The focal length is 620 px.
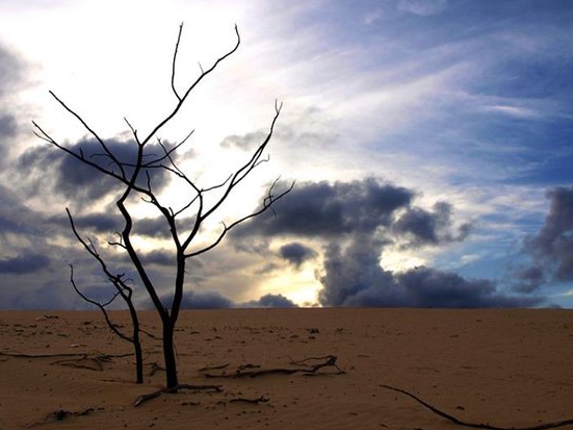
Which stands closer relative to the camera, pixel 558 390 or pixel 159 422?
pixel 159 422

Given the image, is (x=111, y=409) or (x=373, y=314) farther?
(x=373, y=314)

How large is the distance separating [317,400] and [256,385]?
1.78m

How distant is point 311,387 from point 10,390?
488cm

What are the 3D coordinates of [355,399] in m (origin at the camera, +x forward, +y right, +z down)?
(9.61, 1.04, 2.81)

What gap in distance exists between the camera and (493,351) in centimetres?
1621

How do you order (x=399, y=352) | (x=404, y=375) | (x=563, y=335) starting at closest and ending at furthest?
(x=404, y=375)
(x=399, y=352)
(x=563, y=335)

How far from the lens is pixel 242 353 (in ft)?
48.6

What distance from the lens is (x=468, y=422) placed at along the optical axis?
8509 mm

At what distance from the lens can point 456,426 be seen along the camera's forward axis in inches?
323

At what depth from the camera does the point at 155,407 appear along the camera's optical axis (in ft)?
28.3

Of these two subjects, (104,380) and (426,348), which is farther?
(426,348)

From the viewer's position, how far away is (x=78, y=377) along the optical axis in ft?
35.6

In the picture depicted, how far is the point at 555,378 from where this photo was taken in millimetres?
12517

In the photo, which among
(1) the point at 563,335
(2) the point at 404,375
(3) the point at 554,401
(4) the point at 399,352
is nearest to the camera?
(3) the point at 554,401

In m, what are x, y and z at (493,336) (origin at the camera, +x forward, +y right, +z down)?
(18.92, 6.16, 3.63)

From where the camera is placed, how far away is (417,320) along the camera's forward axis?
23015mm

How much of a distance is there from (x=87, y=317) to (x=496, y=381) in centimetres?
1580

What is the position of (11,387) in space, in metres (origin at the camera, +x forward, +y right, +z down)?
(10.07, -4.49, 2.83)

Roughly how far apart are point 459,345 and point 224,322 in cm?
881

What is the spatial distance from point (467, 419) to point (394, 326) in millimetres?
12745

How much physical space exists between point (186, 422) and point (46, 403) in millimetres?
2338

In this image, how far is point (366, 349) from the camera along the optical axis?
52.2 ft
